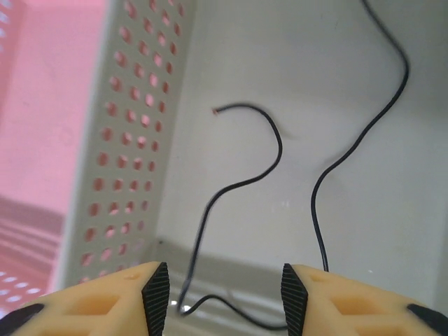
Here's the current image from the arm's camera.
Query: Depth to the pale green perforated plastic basket seen at (126, 147), please. In cm, please.
Result: 17.7
Query: does the gripper's pointing line pass within 5 centimetres of the pale green perforated plastic basket seen at (126, 147)
Reply YES or NO.
Result: NO
